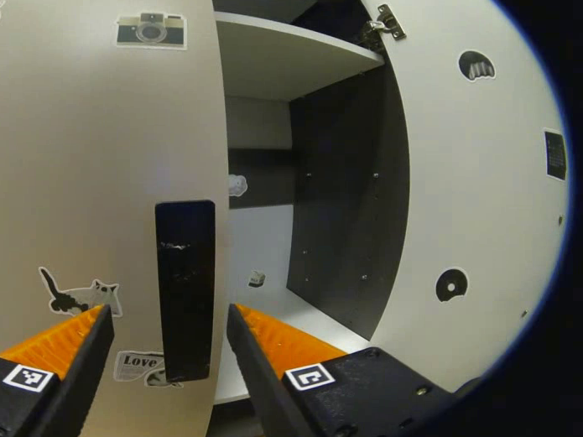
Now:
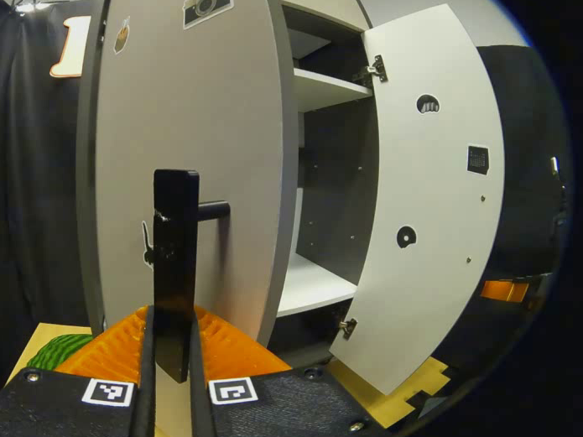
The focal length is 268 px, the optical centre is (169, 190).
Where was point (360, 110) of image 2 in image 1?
[367, 88]
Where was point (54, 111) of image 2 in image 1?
out of view
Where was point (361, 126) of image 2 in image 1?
[373, 111]
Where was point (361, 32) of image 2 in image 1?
out of view
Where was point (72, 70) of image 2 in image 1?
hidden
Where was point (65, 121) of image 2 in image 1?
hidden
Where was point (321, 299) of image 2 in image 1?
hidden
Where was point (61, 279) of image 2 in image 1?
hidden
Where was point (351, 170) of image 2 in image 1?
[361, 179]
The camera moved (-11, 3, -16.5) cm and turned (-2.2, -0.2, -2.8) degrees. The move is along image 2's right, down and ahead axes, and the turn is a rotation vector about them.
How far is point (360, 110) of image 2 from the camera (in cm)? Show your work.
In image 1: (367, 88)
Lens distortion: too large to triangulate
Depth: about 41.2 cm
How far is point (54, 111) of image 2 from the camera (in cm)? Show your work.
In image 1: out of view, so can't triangulate
Depth: about 77.3 cm
